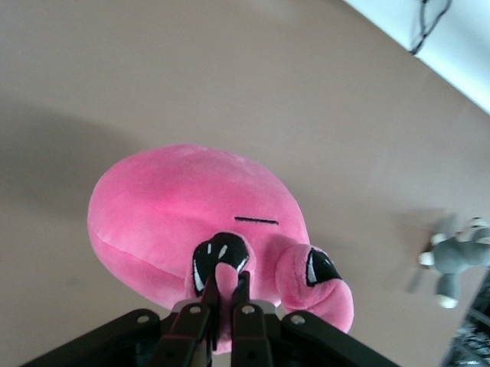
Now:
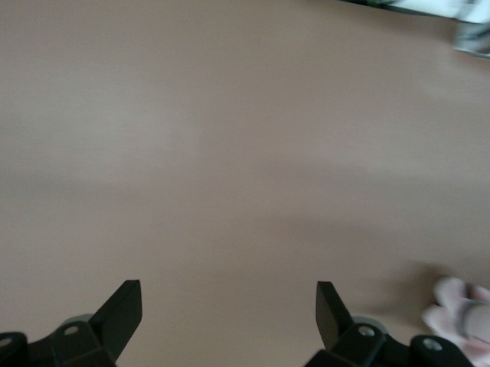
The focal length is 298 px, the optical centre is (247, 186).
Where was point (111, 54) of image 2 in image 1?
out of view
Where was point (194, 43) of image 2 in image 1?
out of view
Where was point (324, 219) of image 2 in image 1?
[94, 86]
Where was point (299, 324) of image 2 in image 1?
[56, 197]
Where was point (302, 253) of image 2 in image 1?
[65, 118]
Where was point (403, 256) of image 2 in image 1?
[176, 143]
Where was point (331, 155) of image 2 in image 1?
[109, 15]
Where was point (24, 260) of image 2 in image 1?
out of view
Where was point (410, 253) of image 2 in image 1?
[184, 141]
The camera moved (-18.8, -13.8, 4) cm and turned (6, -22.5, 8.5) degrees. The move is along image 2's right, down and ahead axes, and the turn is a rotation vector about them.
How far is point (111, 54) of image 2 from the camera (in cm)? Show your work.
In image 1: out of view, so can't triangulate
Depth ≈ 44.5 cm
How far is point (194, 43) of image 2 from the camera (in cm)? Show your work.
In image 1: out of view, so can't triangulate
Depth ≈ 45.0 cm
